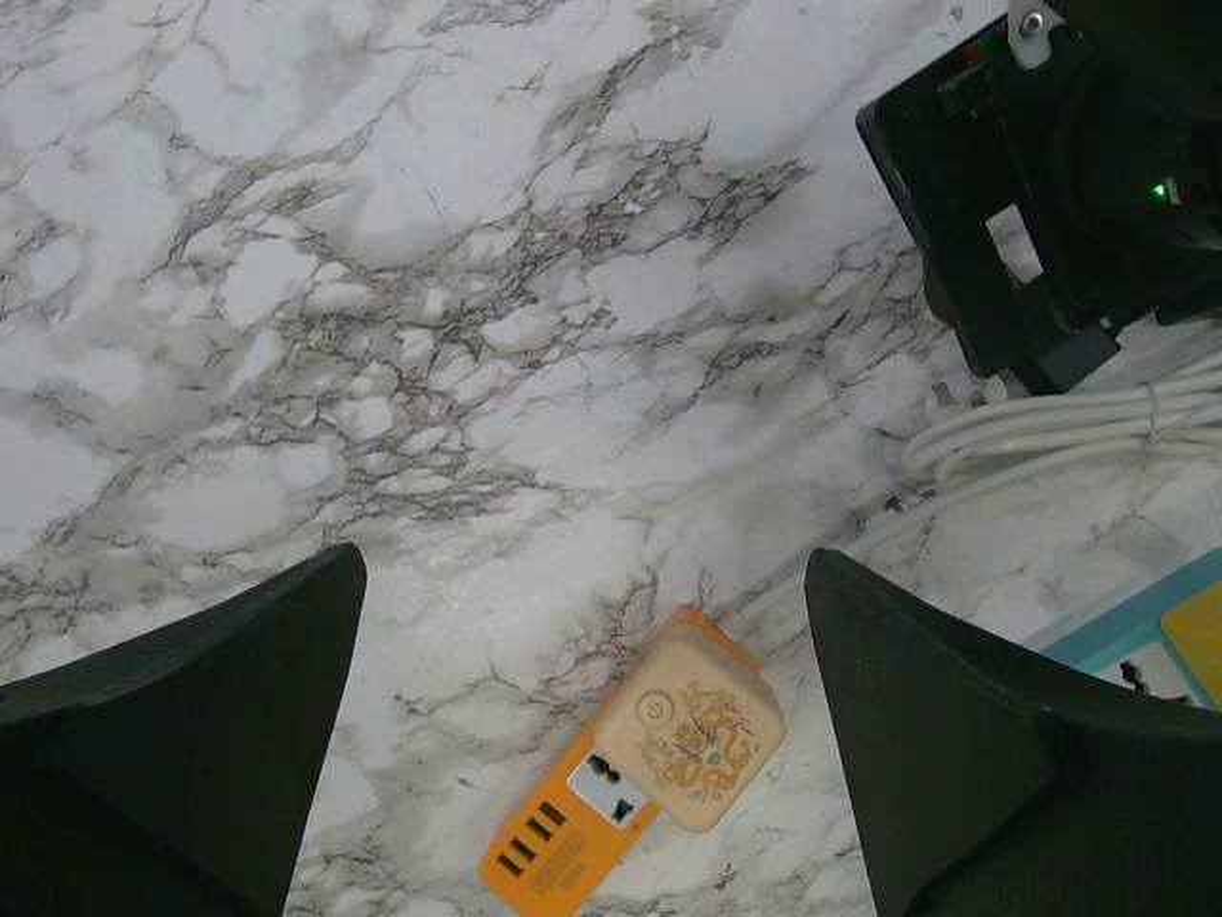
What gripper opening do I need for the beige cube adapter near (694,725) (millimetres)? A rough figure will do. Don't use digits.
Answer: Fifty-eight millimetres.
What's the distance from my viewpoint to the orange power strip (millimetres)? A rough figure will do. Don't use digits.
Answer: Three hundred forty millimetres.
